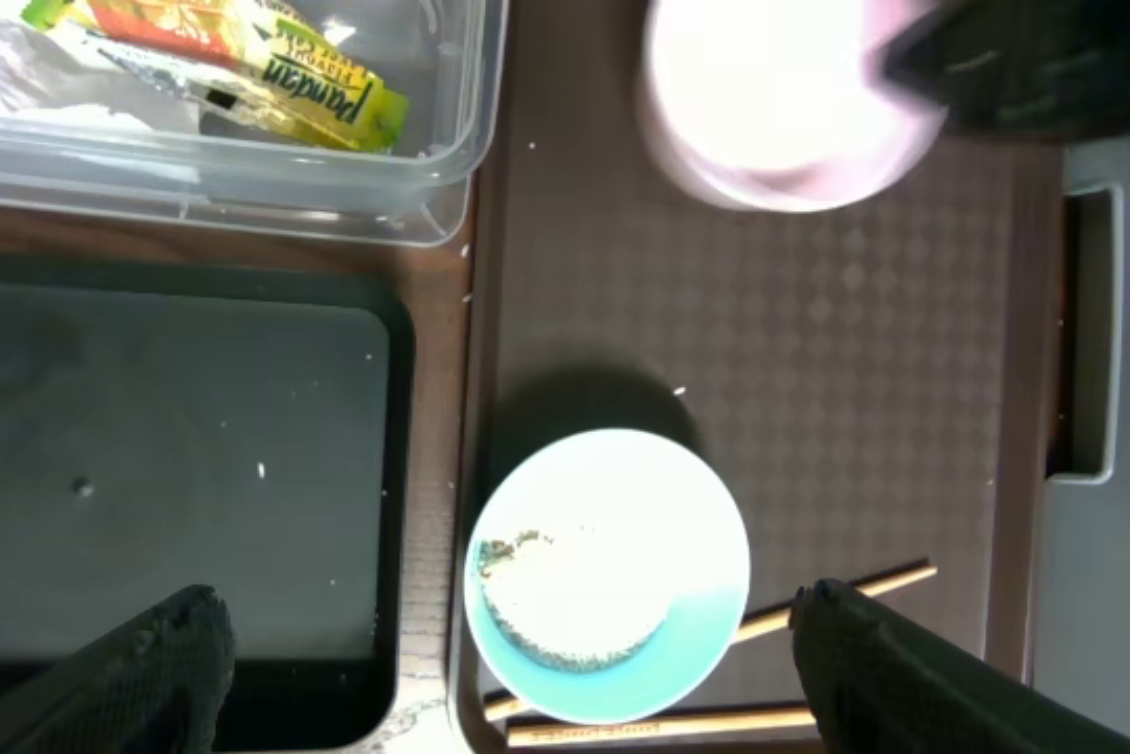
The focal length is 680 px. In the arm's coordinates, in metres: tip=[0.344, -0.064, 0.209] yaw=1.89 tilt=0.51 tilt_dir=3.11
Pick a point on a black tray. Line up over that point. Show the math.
Black tray: at (21, 321)
Where the gripper would land: (414, 459)
Offset right in the picture ≈ -0.163 m
Offset up in the picture ≈ 0.058 m
Picture right, in the arm's axes = (cos(yaw), sin(yaw)) = (cos(1.89), sin(1.89)) = (-0.314, 0.949)
Picture up, in the arm's axes = (-sin(yaw), cos(yaw)) = (-0.949, -0.314)
Move = offset right × picture right + offset up × picture up = -0.163 × (-0.314, 0.949) + 0.058 × (-0.949, -0.314) = (-0.004, -0.173) m
New position = tip + move = (0.344, -0.064) + (-0.004, -0.173) = (0.340, -0.237) m
Distance to move = √((-0.004)² + (-0.173)²) = 0.173 m
Already lined up (within 0.02 m)? 0.173 ≥ 0.02, so no
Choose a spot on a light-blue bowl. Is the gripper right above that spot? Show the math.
Light-blue bowl: at (624, 470)
Where the gripper would land: (414, 459)
Offset right in the picture ≈ 0.093 m
Offset up in the picture ≈ -0.003 m
Picture right, in the arm's axes = (cos(yaw), sin(yaw)) = (cos(1.89), sin(1.89)) = (-0.314, 0.949)
Picture up, in the arm's axes = (-sin(yaw), cos(yaw)) = (-0.949, -0.314)
Move = offset right × picture right + offset up × picture up = 0.093 × (-0.314, 0.949) + (-0.003) × (-0.949, -0.314) = (-0.026, 0.089) m
New position = tip + move = (0.344, -0.064) + (-0.026, 0.089) = (0.318, 0.025) m
Distance to move = √((-0.026)² + 0.089²) = 0.093 m
Lined up (within 0.02 m)? 0.093 ≥ 0.02, so no
